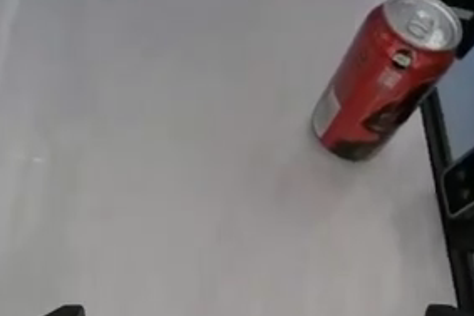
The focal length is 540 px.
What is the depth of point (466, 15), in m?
0.763
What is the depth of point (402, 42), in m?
0.342
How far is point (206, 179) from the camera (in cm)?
41.1
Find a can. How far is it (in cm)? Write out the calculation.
Pixel: (401, 52)
Edges: (323, 145), (440, 2)
Apparent size = √((440 − 323)² + (145 − 2)²) = 185 px
Physical size ≈ 12.6 cm
Depth = focal length × physical size ÷ apparent size = 540 × 12.6 ÷ 185 = 36.8 cm
